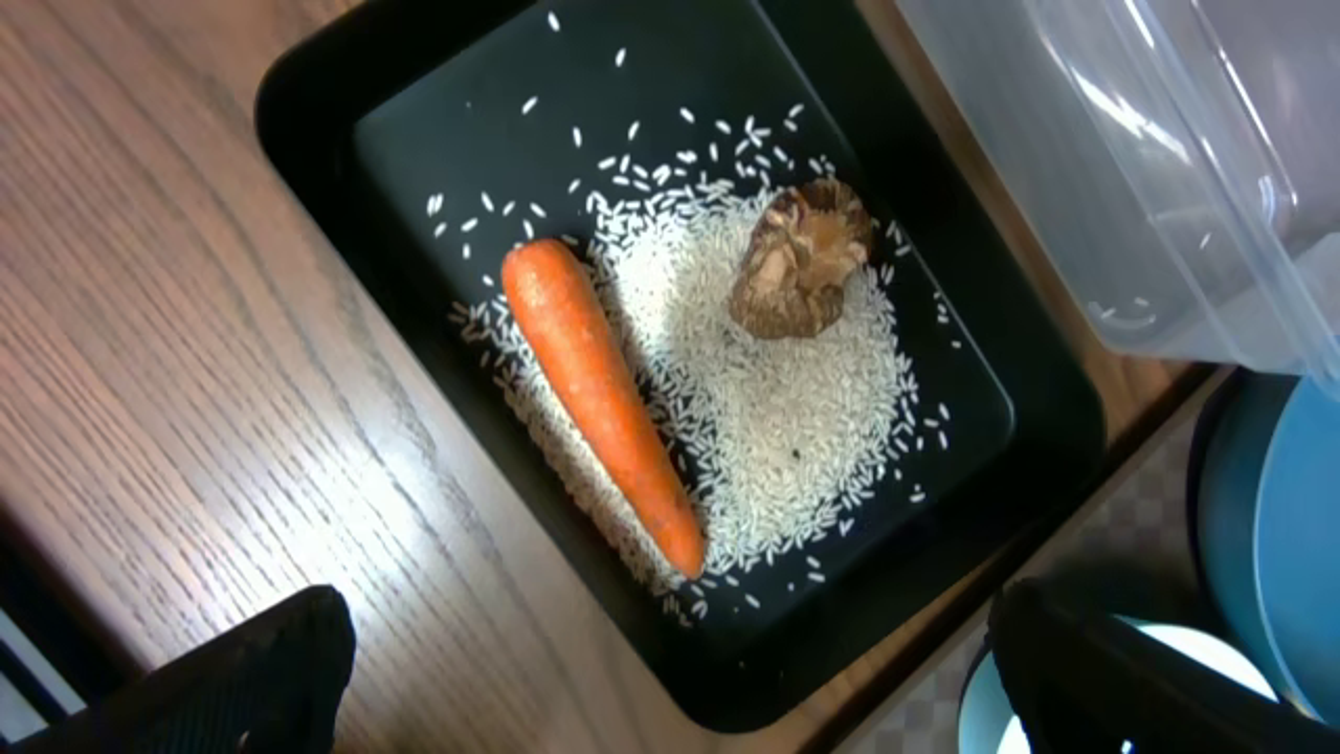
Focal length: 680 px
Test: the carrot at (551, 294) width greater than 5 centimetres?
no
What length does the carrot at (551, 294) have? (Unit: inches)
about 5.2 inches
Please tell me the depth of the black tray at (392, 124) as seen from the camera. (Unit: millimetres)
about 245 millimetres
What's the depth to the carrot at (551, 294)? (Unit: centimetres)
about 22.6 centimetres
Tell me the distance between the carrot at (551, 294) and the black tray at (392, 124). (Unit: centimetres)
about 9.1 centimetres
